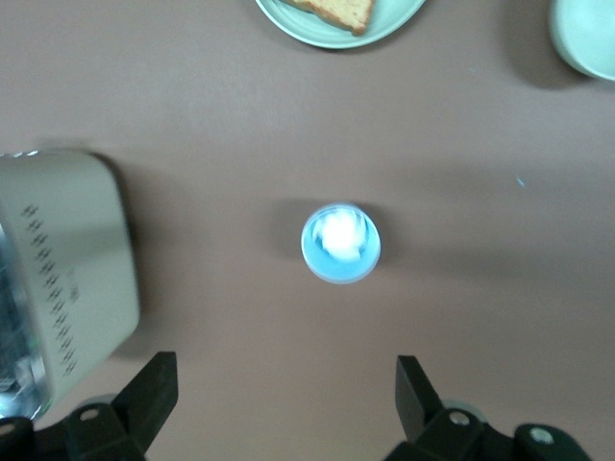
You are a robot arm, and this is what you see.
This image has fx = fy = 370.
How far from the camera would you say the toaster at column 62, row 275 is? In mm, please. Tell me briefly. Roughly 352 millimeters.
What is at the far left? It is a pale, boxy appliance with rows of small dark marks and a shiny front.
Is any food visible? Yes, there is a piece of bread on a plate.
Distance of the lone cup at column 340, row 241 from the lens? In mm, please. Tell me briefly. Depth: 423 millimeters.
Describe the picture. Two black gripper fingers reach over a greyish-beige surface holding a small round blue object with a bright white center, a pale boxy appliance, a plate with bread, and another pale-green dish.
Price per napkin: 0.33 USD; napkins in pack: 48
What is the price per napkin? 0.33 USD
